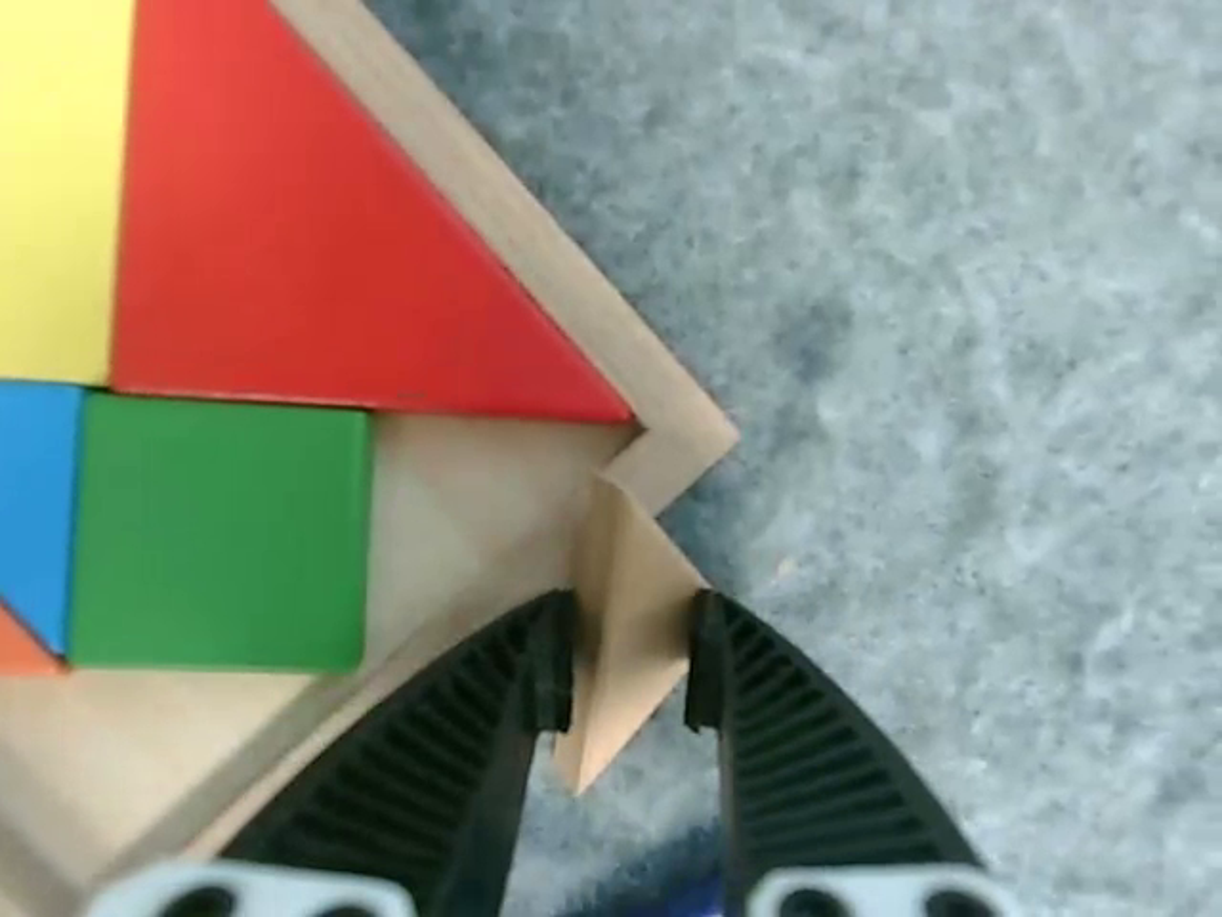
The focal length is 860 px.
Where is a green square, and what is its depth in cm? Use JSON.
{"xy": [220, 528], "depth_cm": 11.2}
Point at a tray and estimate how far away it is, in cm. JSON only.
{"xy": [499, 213], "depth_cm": 11.9}
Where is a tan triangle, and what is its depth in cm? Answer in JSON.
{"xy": [623, 554], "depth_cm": 11.3}
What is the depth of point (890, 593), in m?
0.134
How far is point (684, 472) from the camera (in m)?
0.122
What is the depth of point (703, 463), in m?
0.122
